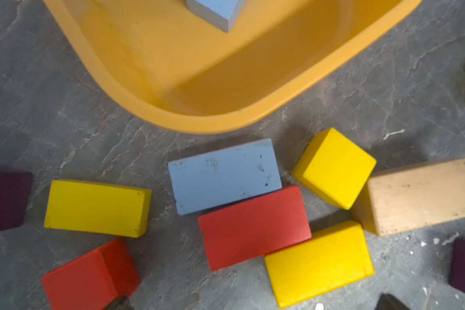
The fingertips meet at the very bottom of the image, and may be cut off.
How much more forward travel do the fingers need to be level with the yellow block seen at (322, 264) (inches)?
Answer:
Something like 1.7in.
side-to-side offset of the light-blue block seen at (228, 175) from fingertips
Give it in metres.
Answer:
I'd say 0.014m to the left.
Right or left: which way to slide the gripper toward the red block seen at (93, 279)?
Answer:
Looks like left.
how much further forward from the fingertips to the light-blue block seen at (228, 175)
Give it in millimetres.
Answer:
I'd say 64mm.
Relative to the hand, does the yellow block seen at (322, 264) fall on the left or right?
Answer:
It's right for the yellow block seen at (322, 264).
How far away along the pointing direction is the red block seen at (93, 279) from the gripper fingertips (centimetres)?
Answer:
2.3cm ahead.
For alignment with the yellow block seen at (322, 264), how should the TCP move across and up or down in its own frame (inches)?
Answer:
It's 1.5in to the right and 1.3in down.
